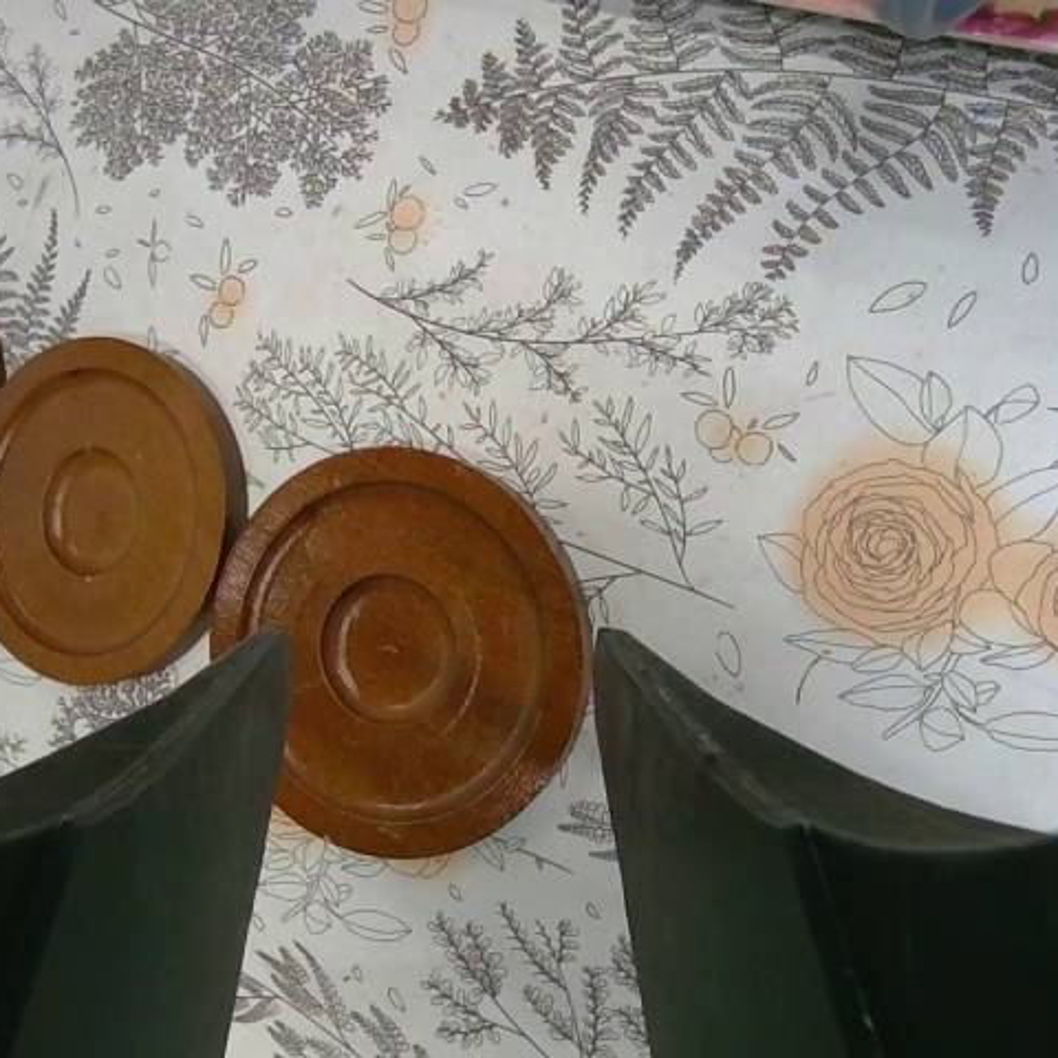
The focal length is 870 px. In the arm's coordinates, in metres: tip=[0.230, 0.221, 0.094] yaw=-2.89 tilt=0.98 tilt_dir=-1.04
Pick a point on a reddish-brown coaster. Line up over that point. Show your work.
Reddish-brown coaster: at (419, 589)
Where the gripper would land: (554, 630)
Error right in the image ~ -0.039 m
Error up in the image ~ 0.010 m
Image right, in the arm's axes = (cos(yaw), sin(yaw)) = (cos(-2.89), sin(-2.89)) = (-0.969, -0.249)
Image up, in the arm's axes = (-sin(yaw), cos(yaw)) = (0.249, -0.969)
Move = error right * image right + error up * image up = -0.039 * (-0.969, -0.249) + 0.010 * (0.249, -0.969) = (0.040, 0.000) m
Goal = tip + move = (0.230, 0.221) + (0.040, 0.000) = (0.270, 0.221) m
Length of the move = sqrt(0.040**2 + 0.000**2) = 0.040 m
Lined up before the move (within 0.02 m)? 0.040 >= 0.02, so no
